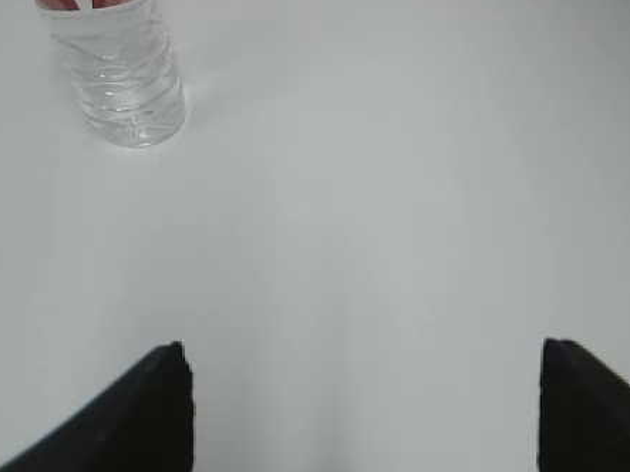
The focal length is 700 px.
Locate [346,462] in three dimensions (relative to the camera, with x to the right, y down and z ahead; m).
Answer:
(0.015, 0.110, 0.338)

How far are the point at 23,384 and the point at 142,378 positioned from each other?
11.59 inches

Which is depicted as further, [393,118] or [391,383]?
[393,118]

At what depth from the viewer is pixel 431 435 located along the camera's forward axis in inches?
13.53

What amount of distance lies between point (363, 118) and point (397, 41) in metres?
0.084

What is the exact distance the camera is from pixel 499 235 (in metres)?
0.413

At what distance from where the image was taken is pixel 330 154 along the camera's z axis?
45.5cm

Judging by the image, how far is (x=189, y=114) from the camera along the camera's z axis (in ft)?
1.574

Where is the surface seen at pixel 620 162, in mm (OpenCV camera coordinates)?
(199, -48, 443)

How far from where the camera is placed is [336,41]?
1.705ft

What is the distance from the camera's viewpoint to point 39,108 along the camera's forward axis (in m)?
0.485

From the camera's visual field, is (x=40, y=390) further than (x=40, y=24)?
No

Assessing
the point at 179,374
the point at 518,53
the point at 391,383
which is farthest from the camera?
the point at 518,53

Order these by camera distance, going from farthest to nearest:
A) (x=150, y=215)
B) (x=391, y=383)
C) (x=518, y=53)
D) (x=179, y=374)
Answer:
(x=518, y=53) > (x=150, y=215) > (x=391, y=383) > (x=179, y=374)

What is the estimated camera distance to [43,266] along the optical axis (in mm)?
412

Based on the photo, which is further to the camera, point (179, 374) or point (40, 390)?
point (40, 390)

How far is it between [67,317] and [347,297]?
0.152 meters

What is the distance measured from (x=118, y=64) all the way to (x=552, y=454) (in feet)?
1.169

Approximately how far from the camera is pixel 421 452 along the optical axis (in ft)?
1.113

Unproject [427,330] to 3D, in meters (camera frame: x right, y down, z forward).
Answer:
(0.062, 0.052, 0.378)

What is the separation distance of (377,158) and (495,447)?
198mm

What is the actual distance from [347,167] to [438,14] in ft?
0.560

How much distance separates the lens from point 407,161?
450 millimetres
